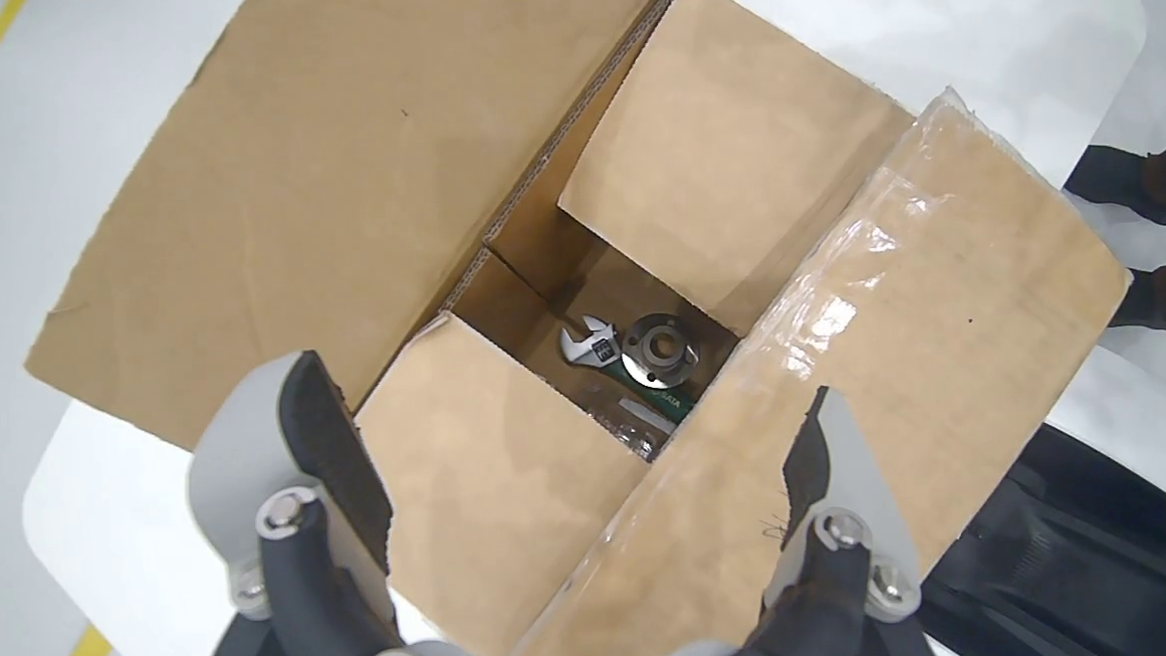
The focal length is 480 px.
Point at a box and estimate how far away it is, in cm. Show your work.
Location: (469, 122)
Edge pixels: (212, 51), (953, 538)
Apparent size = sqrt((953 - 212)^2 + (538 - 51)^2) = 887 px
Actual size: about 34.3 cm
Distance = focal length * actual size / apparent size = 480 * 34.3 / 887 = 18.6 cm
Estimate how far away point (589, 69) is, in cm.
21.6
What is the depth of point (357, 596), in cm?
7.8
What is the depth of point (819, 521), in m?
0.087
